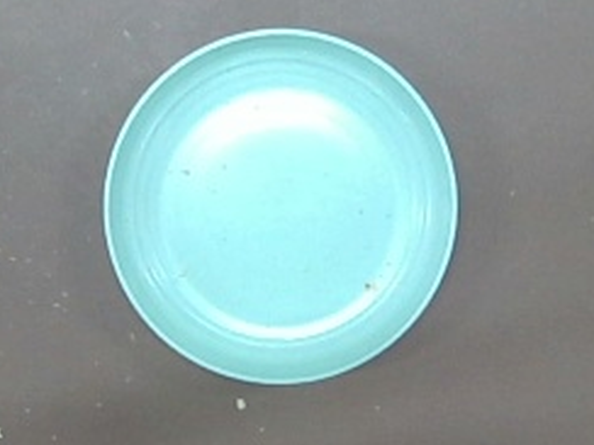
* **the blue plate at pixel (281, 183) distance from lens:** 54.6 cm
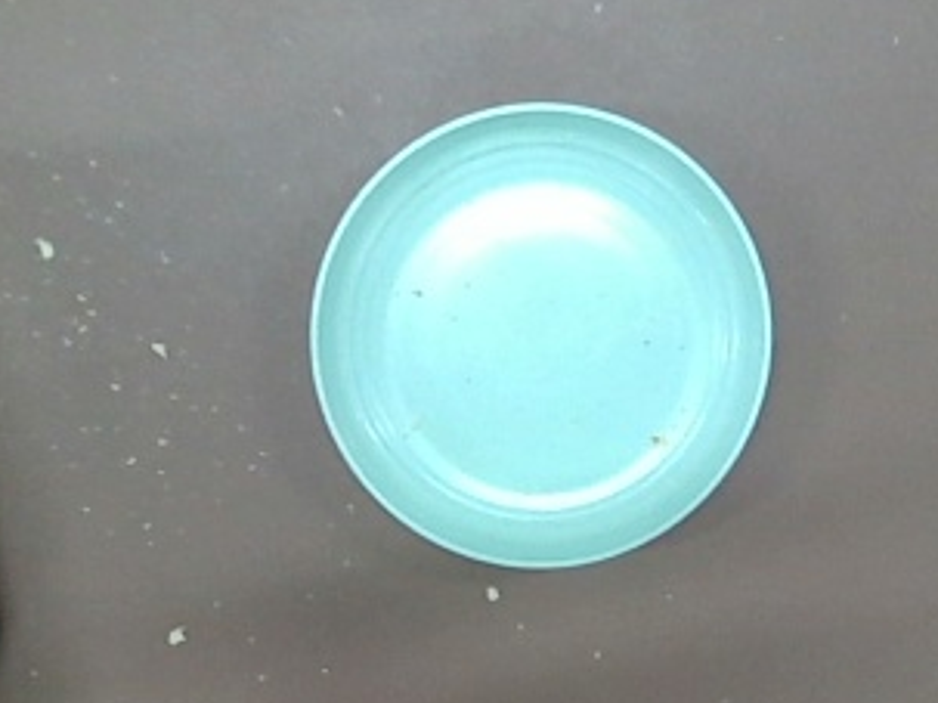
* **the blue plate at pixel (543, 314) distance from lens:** 53.3 cm
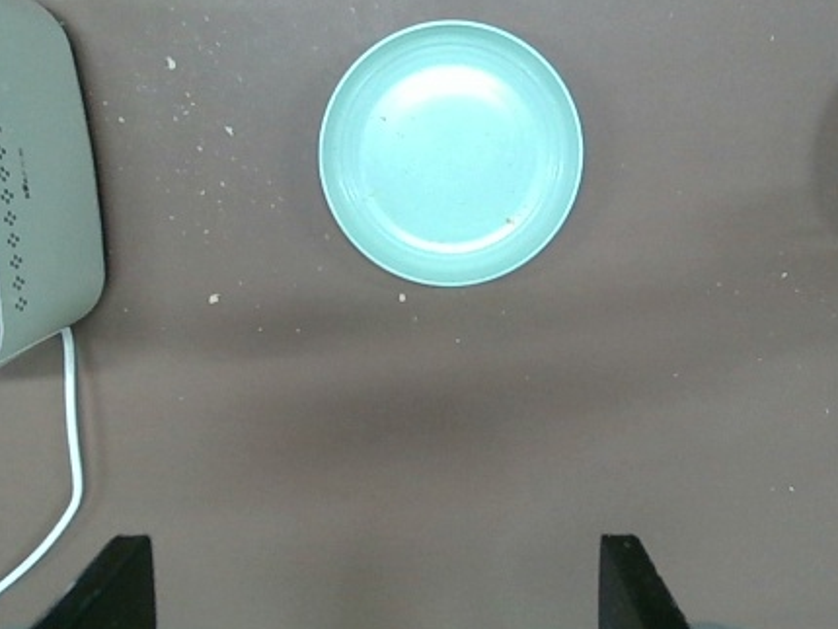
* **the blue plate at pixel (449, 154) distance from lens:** 58.5 cm
